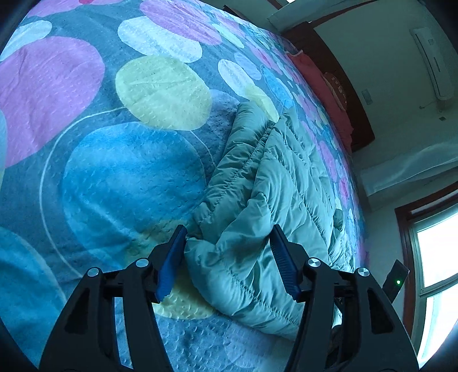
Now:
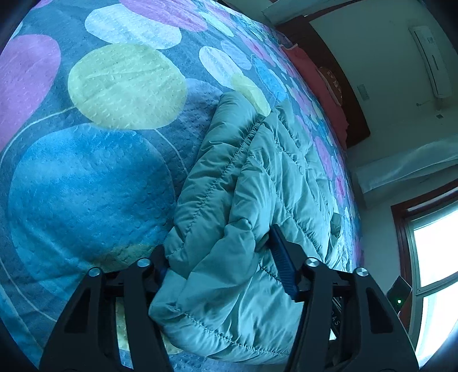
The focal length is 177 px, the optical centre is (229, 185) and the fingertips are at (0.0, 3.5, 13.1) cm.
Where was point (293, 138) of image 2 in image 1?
[298, 140]
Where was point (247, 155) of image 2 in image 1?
[263, 152]
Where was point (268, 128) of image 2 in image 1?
[278, 132]
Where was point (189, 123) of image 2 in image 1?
[214, 127]
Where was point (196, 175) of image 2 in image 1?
[223, 166]
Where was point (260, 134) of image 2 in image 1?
[273, 136]
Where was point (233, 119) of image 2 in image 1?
[250, 125]
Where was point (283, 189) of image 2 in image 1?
[296, 178]
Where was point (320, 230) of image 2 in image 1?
[323, 217]
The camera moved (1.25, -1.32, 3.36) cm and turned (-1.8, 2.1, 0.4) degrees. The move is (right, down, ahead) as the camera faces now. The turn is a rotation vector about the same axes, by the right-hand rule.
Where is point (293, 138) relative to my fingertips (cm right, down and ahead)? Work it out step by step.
Same point in image 1: (298, 140)
Lens distortion: small
With the camera's turn undone = (298, 140) rotated by (1.8, -2.1, -0.4) degrees = (291, 134)
Shift in y = 134 − 138 = -4 px, too small to triangulate
Depth ≈ 18.8 cm
Right of the camera ≈ 7.3 cm
Down from the camera ≈ -5.4 cm
From the fingertips = (right, down, depth) − fingertips = (7.3, -5.4, 18.8) − (0.0, 3.5, 13.1) = (7.3, -8.9, 5.7) cm
Between the fingers? no
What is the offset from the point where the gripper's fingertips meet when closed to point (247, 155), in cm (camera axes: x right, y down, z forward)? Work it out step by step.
Same point in image 1: (263, 152)
Lens distortion: small
With the camera's turn undone = (263, 152) rotated by (1.8, -2.1, -0.4) degrees = (256, 146)
Shift in x = 256 − 247 = 9 px, too small to triangulate
Depth ≈ 12.6 cm
Right of the camera = (x − centre x) × depth / focal length = (247 − 229) × 12.6 / 177 = 1.3 cm
Down from the camera = (y − centre y) × depth / focal length = (155 − 185) × 12.6 / 177 = -2.1 cm
From the fingertips = (right, down, depth) − fingertips = (1.3, -2.1, 12.6) − (0.0, 3.5, 13.1) = (1.3, -5.6, -0.5) cm
Between the fingers? no
